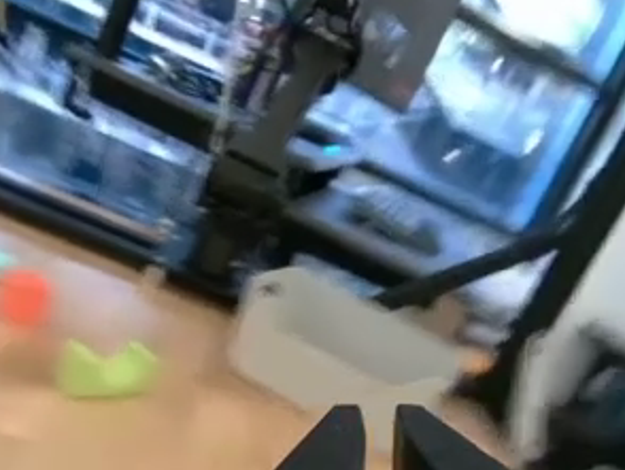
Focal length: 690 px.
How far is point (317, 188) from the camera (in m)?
1.290
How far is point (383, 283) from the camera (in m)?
1.127
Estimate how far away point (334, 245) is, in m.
1.115
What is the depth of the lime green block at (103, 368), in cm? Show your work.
Real size ~ 7.1 cm
Endpoints: (58, 368), (156, 368)
Size in the image = 156 - 58 = 98 px
Distance from the camera = focal length * real size / size in the image = 690 * 7.1 / 98 = 50.0 cm
